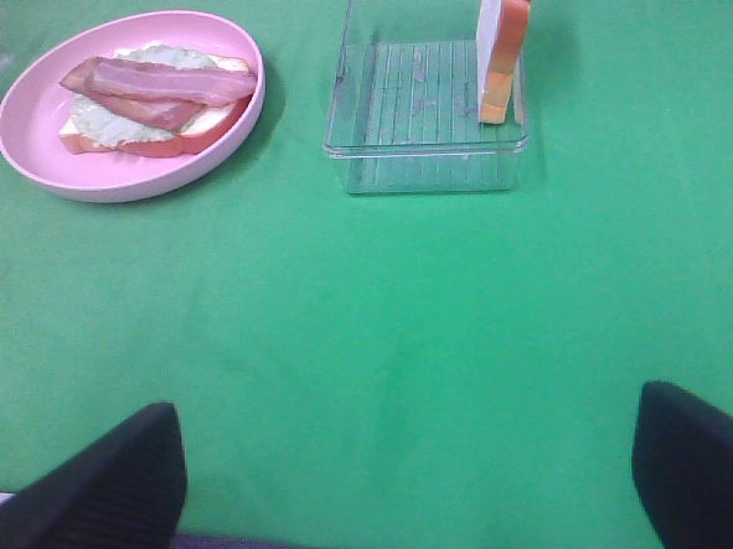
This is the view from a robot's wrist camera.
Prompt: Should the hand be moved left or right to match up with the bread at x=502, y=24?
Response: Right

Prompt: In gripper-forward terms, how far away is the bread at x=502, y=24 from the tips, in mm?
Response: 317 millimeters

